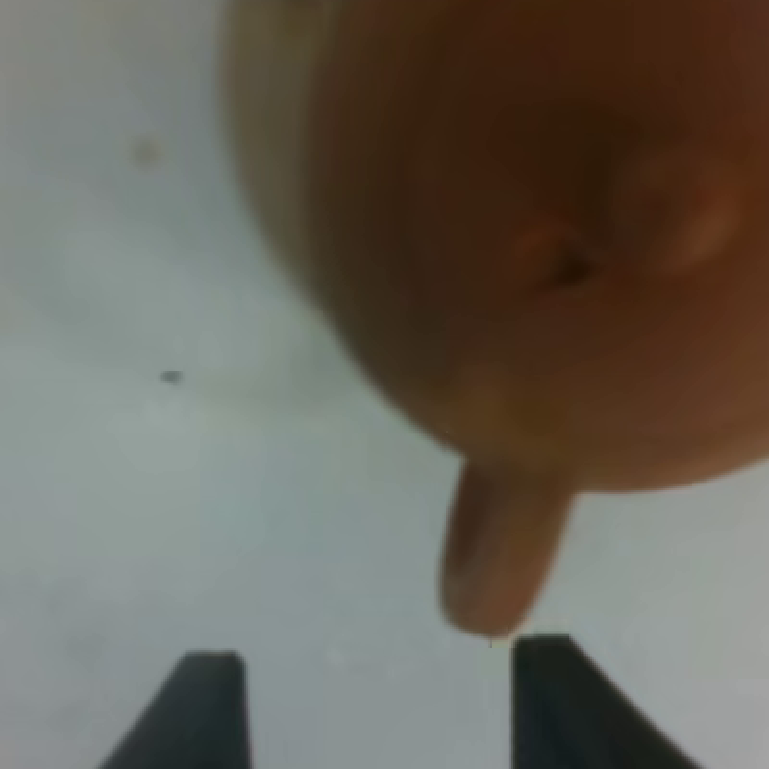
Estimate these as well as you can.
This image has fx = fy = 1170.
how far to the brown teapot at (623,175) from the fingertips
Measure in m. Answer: The gap from the gripper tips to the brown teapot at (623,175) is around 0.068 metres.
